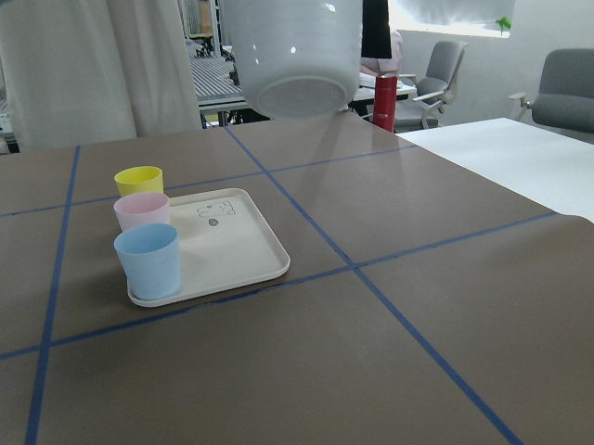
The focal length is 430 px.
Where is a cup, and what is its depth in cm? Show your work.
Location: (161, 275)
Edge pixels: (143, 226), (157, 298)
Apparent span = sqrt((157 - 143)**2 + (298 - 226)**2) = 73 px
Physical span ~ 9.7 cm
Distance = focal length * physical span / apparent span = 430 * 9.7 / 73 = 57.1 cm
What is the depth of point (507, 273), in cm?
59.2
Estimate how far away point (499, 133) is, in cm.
146.8
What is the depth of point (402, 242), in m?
0.669
